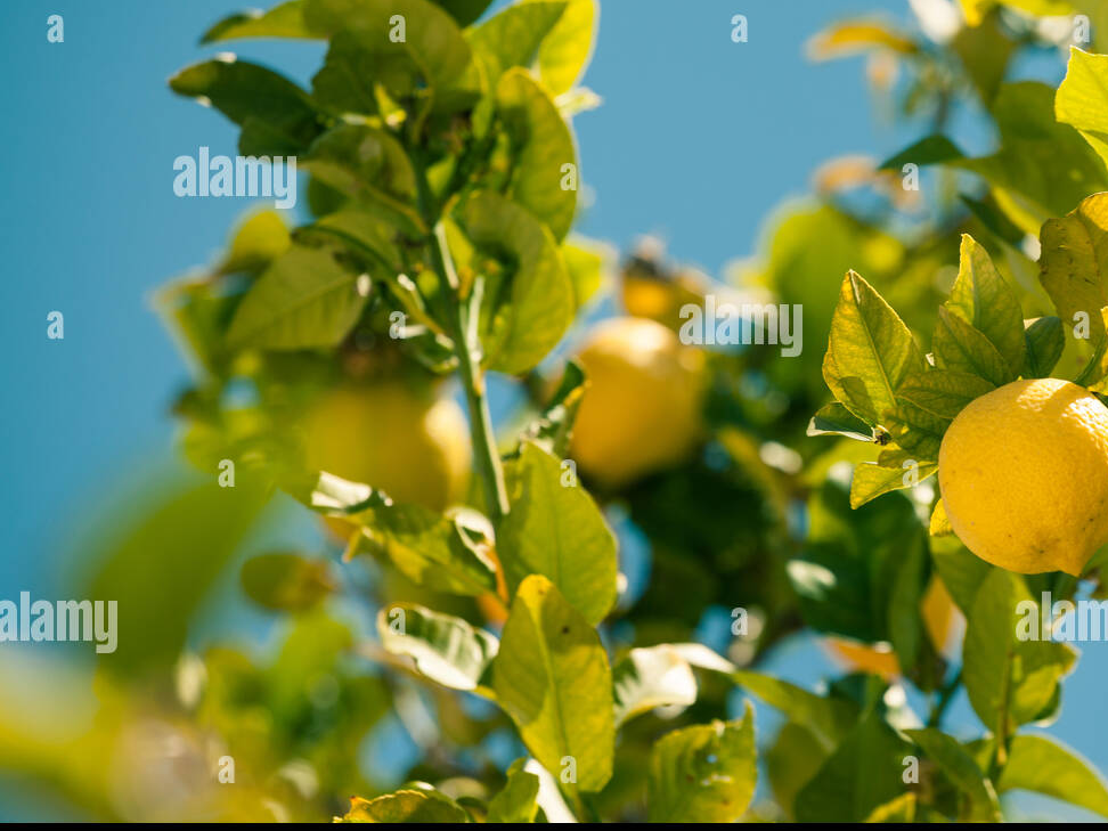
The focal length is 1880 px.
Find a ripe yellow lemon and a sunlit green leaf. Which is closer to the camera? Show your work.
Ripe yellow lemon: pixel (1037, 475), depth ~ 57.5 cm
Sunlit green leaf: pixel (557, 684), depth ~ 72.0 cm
Comparison: 57.5 < 72.0
Closer to the camera: ripe yellow lemon
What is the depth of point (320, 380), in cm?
107.7
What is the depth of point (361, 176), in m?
0.82
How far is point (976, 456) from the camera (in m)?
0.58
